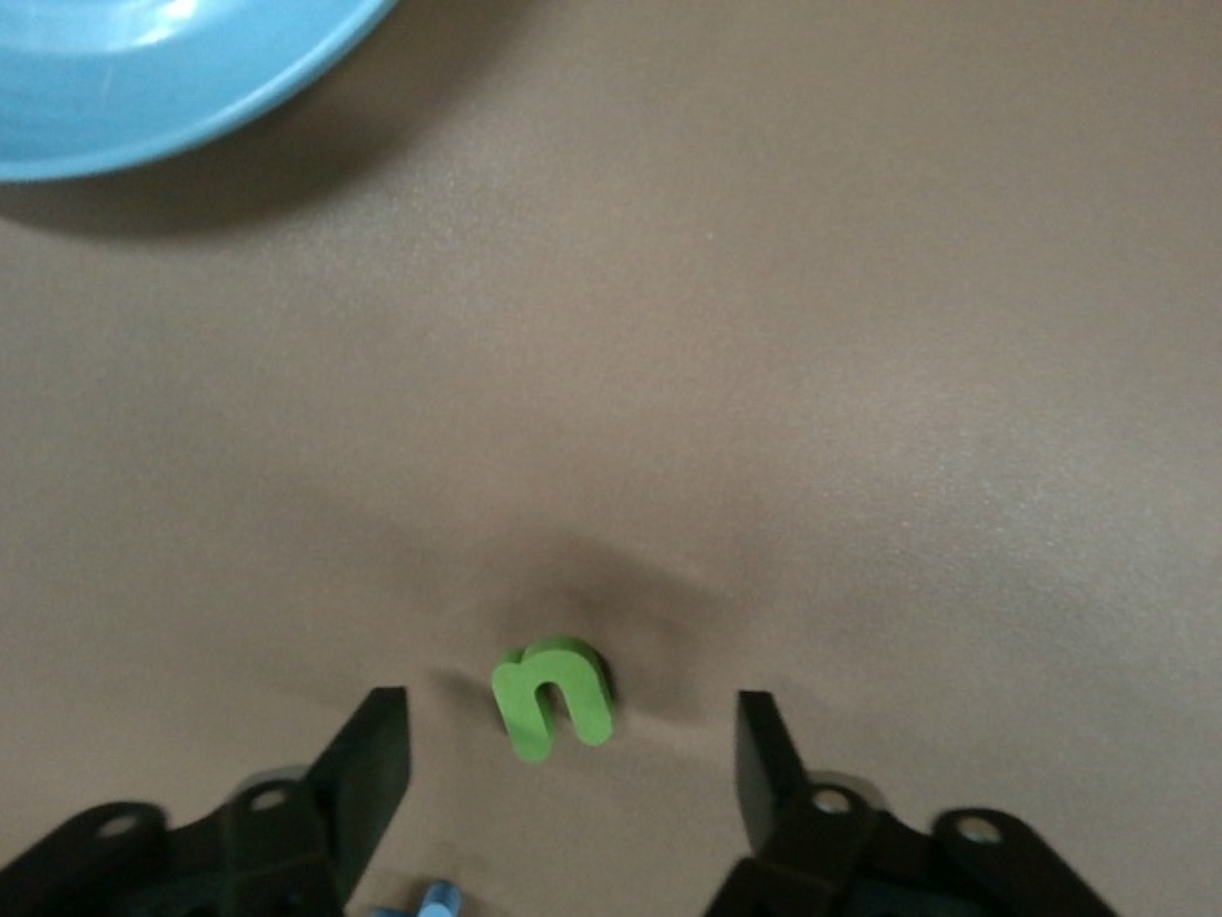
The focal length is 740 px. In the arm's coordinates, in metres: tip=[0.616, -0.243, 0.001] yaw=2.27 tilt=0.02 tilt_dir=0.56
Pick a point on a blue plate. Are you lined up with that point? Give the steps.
Blue plate: pixel (111, 85)
Spot straight below the gripper: (572, 731)
Offset right in the image ≈ -0.087 m
Offset up in the image ≈ 0.141 m
Image right, in the arm's axes = (cos(yaw), sin(yaw)) = (cos(2.27), sin(2.27)) = (-0.644, 0.765)
Image up, in the arm's axes = (-sin(yaw), cos(yaw)) = (-0.765, -0.644)
Move = offset right · image right + offset up · image up = -0.087 · (-0.644, 0.765) + 0.141 · (-0.765, -0.644) = (-0.052, -0.157) m
Goal = tip + move = (0.616, -0.243) + (-0.052, -0.157) = (0.564, -0.400) m
Length of the move = √((-0.052)² + (-0.157)²) = 0.165 m
Lined up (within 0.02 m)? 0.165 ≥ 0.02, so no
